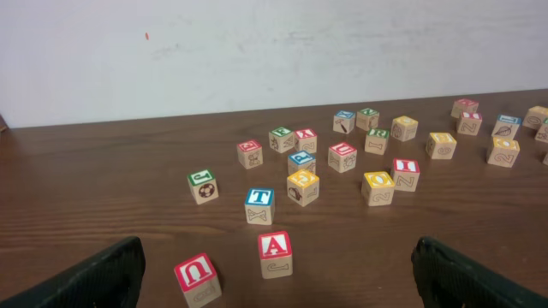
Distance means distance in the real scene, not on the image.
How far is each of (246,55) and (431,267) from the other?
0.540m

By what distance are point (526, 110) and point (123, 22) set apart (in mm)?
796

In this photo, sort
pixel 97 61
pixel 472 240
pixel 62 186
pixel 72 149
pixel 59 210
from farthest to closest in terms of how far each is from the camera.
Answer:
pixel 97 61 → pixel 72 149 → pixel 62 186 → pixel 59 210 → pixel 472 240

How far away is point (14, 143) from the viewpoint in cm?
54.3

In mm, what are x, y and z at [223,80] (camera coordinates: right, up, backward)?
(-111, 154, -581)

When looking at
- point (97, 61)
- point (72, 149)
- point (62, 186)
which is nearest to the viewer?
point (62, 186)

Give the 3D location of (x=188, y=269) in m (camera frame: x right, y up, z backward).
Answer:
(-0.077, -0.101, -0.244)

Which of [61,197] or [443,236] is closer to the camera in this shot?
[443,236]

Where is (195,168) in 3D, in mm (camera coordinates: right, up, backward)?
(-126, -22, -435)

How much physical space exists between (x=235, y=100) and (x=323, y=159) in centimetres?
26.5

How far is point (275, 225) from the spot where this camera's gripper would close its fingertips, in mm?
234

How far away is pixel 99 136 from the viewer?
54.9cm

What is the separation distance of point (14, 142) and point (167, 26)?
38.5 centimetres

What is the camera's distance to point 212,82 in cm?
58.2

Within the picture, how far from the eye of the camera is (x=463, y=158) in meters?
0.417

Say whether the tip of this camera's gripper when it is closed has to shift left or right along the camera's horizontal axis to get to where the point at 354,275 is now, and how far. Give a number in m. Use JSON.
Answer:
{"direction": "right", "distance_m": 0.076}

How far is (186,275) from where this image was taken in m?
0.238

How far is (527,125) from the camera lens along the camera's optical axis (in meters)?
0.485

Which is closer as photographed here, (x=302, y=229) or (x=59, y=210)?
(x=302, y=229)

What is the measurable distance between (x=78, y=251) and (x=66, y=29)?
0.436 metres

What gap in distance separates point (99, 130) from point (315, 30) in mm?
484

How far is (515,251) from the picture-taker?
27.8 cm

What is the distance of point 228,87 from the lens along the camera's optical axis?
1.935ft

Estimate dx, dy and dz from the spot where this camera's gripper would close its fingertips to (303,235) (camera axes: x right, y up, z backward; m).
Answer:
(0.031, -0.057, -0.213)

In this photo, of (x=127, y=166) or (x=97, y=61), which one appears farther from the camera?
(x=97, y=61)

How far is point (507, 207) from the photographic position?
1.075 ft

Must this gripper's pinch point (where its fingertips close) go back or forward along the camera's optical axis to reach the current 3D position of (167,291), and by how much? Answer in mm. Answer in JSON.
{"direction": "forward", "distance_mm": 164}
